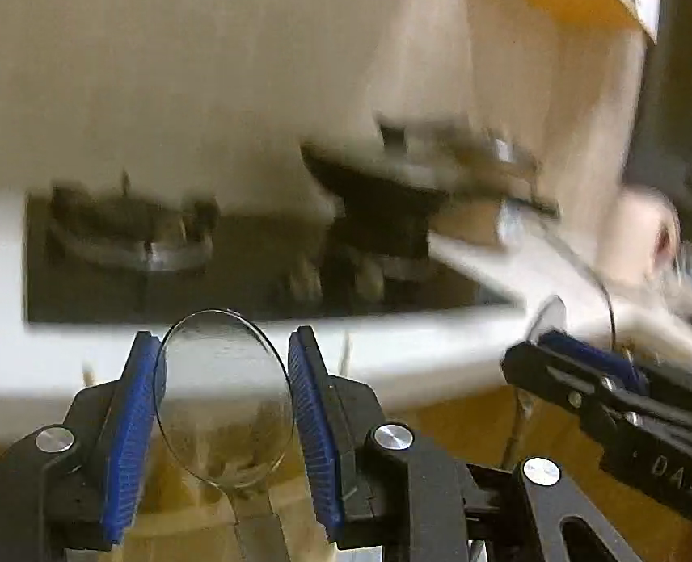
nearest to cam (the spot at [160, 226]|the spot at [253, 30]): the spot at [160, 226]
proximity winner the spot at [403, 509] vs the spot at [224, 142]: the spot at [403, 509]
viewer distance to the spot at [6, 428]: 28.9 cm
